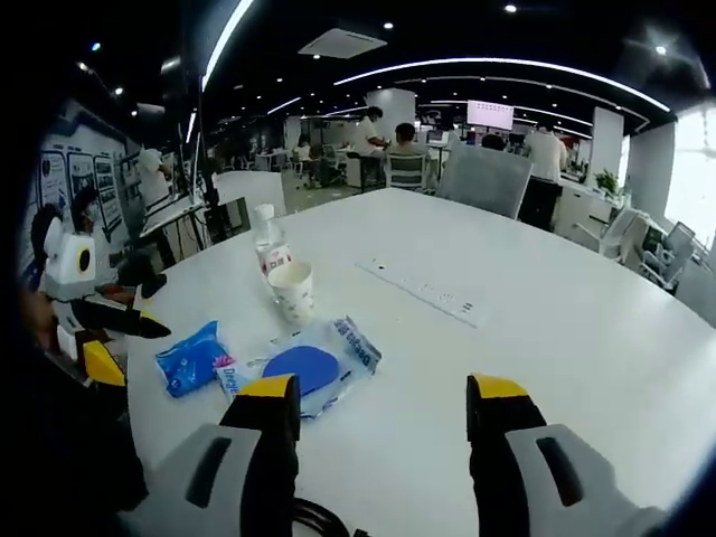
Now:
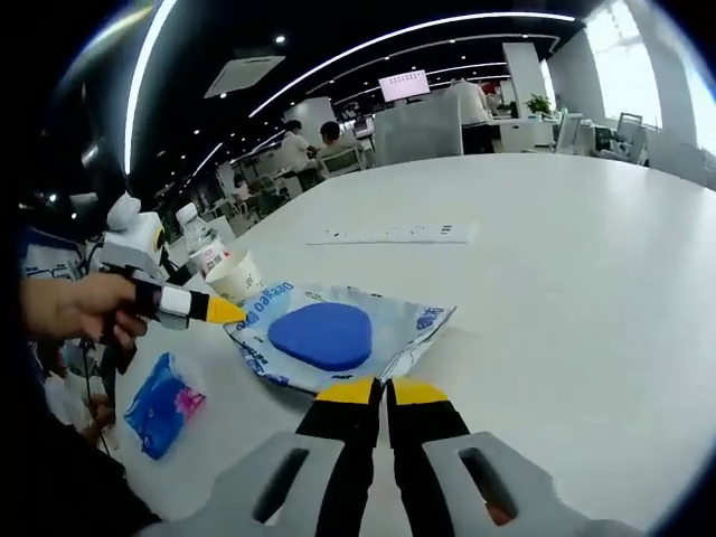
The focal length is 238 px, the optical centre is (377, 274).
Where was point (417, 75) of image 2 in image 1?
[505, 109]
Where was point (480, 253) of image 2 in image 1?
[481, 341]
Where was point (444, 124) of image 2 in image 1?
[511, 183]
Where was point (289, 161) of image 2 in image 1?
[357, 141]
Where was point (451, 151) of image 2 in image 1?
[508, 210]
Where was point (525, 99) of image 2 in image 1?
[596, 170]
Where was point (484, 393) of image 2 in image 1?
[434, 440]
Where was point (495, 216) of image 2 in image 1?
[509, 310]
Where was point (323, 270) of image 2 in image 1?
[362, 299]
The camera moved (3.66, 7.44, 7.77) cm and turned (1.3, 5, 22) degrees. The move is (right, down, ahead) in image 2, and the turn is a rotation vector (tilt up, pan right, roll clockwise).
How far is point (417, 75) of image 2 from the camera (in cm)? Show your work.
Same point in image 1: (505, 109)
Lens distortion: too large to triangulate
Depth ≈ 217.0 cm
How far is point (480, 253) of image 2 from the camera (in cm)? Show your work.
Same point in image 1: (481, 341)
Lens distortion: too large to triangulate
Depth ≈ 26.3 cm
